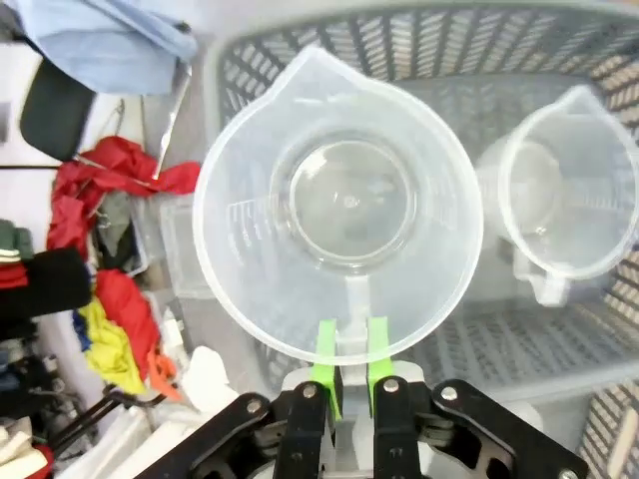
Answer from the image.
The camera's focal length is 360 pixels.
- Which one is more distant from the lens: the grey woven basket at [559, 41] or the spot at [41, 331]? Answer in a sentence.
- That would be the spot at [41, 331].
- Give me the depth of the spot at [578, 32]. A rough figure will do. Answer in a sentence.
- Its depth is about 16 centimeters.
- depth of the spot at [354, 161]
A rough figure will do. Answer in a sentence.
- I'd say 19 centimeters.
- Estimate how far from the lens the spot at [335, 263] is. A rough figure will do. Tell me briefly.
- 20 centimeters from the camera.
